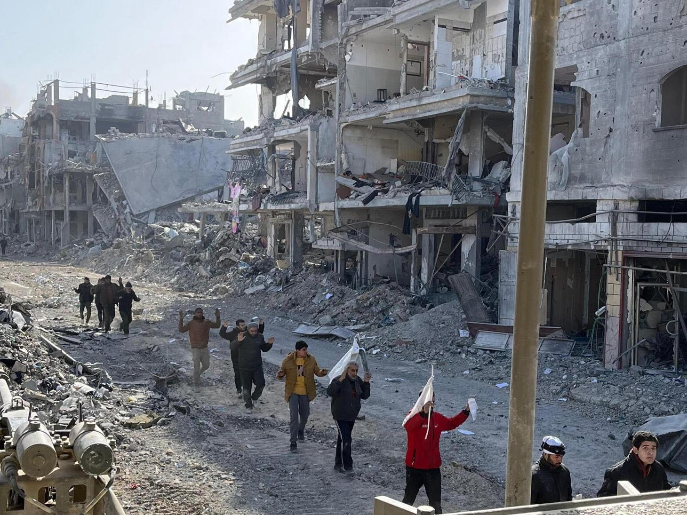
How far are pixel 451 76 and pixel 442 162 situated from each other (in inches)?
117

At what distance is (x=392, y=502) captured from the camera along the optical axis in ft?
9.74

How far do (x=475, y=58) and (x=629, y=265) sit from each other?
399 inches

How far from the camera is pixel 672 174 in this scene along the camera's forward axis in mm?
14951

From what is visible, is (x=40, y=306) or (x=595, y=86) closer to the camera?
(x=595, y=86)

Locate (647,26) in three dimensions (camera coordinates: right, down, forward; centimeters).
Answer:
(611, -466, 1526)

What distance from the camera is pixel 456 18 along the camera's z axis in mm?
23925

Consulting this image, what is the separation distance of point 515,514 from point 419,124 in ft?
81.6

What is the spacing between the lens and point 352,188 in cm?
2753

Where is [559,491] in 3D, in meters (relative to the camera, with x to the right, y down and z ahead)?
(1.64, 1.77, 5.76)

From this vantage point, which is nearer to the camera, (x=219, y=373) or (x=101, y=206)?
(x=219, y=373)

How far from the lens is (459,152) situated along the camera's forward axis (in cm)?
2405

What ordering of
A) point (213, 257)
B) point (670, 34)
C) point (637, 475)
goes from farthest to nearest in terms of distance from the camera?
point (213, 257) → point (670, 34) → point (637, 475)

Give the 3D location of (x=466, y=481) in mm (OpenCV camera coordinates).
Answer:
(1481, 2710, 9202)

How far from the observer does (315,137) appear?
30.2 meters

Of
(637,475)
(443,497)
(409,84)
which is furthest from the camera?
(409,84)

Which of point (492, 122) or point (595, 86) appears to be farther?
point (492, 122)

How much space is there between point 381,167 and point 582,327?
35.8 ft

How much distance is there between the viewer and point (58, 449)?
5093mm

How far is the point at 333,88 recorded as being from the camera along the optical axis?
30762 millimetres

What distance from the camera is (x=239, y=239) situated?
1418 inches

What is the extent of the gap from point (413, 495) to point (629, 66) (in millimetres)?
11782

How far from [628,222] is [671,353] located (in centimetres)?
289
